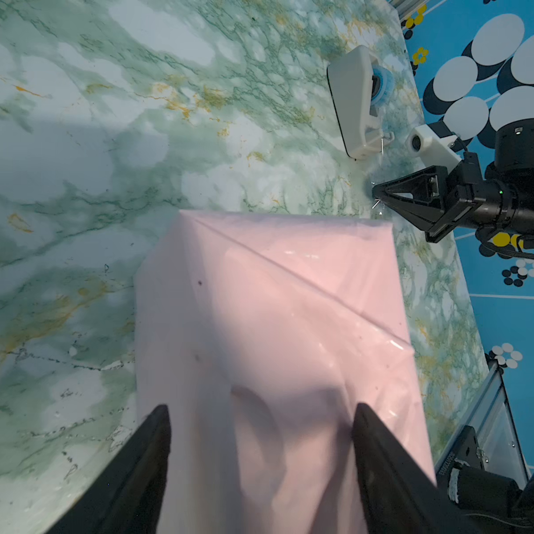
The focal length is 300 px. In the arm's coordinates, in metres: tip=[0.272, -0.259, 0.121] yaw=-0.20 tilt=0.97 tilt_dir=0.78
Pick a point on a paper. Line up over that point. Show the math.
Paper: pixel (275, 300)
Where the gripper would land: (256, 420)
Gap right in the picture ≈ -0.009 m (measured in the arm's xy plane; from this camera angle, the point appears right of the landing spot)
Gap up in the picture ≈ 0.033 m
Picture right, in the arm's axes = (cos(yaw), sin(yaw)) = (cos(-0.20), sin(-0.20)) = (0.980, -0.199)
Picture up, in the arm's axes = (-sin(yaw), cos(yaw)) = (0.199, 0.980)
Move = gap right × picture right + gap up × picture up = -0.009 × (0.980, -0.199) + 0.033 × (0.199, 0.980) = (-0.002, 0.034) m
Target = tip + move = (0.272, -0.259) + (-0.002, 0.034) = (0.270, -0.225) m
Length of the move = √((-0.002)² + 0.034²) = 0.034 m
Lined up before the move (within 0.02 m)? 0.034 ≥ 0.02, so no
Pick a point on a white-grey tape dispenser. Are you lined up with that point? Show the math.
White-grey tape dispenser: pixel (354, 101)
Where the gripper would land: (256, 420)
Gap right in the picture ≈ 0.215 m
Gap up in the picture ≈ 0.282 m
Picture right, in the arm's axes = (cos(yaw), sin(yaw)) = (cos(-0.20), sin(-0.20)) = (0.980, -0.199)
Picture up, in the arm's axes = (-sin(yaw), cos(yaw)) = (0.199, 0.980)
Move = gap right × picture right + gap up × picture up = 0.215 × (0.980, -0.199) + 0.282 × (0.199, 0.980) = (0.267, 0.234) m
Target = tip + move = (0.272, -0.259) + (0.267, 0.234) = (0.539, -0.025) m
Length of the move = √(0.267² + 0.234²) = 0.355 m
Lined up (within 0.02 m)? 0.355 ≥ 0.02, so no
